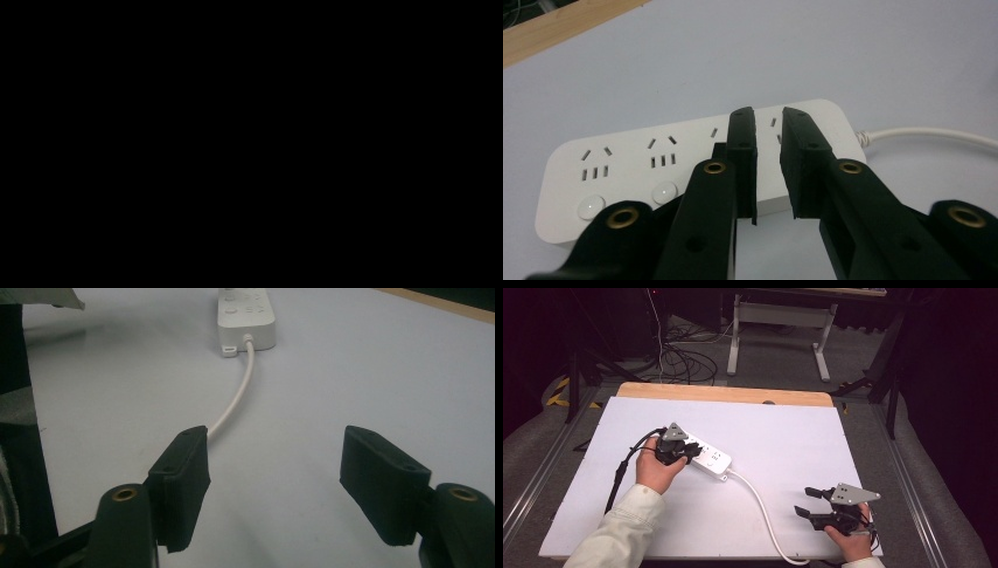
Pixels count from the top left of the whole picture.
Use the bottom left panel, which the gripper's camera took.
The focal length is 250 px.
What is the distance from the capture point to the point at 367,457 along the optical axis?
0.09 m

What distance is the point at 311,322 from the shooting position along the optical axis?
350mm

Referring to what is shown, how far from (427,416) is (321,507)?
0.13 meters

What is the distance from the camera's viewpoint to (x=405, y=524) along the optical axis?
7.3 cm

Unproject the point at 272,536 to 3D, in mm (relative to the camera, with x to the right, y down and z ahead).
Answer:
(15, 66, 152)

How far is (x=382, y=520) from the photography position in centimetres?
7.8

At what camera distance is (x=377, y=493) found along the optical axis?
0.264 feet

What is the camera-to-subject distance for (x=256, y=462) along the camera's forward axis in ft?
0.62

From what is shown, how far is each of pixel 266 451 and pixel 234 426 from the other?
0.04m

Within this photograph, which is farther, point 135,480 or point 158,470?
point 135,480

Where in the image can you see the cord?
(234,405)

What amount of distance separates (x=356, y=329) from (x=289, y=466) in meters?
0.24

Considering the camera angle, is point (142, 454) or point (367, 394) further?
point (367, 394)

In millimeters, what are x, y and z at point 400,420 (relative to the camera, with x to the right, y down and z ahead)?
(130, -6, 215)

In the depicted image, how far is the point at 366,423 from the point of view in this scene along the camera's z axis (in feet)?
0.70

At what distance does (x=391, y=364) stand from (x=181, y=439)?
0.27 meters

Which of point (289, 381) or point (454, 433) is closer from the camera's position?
point (454, 433)

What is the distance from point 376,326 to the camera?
33.6 cm
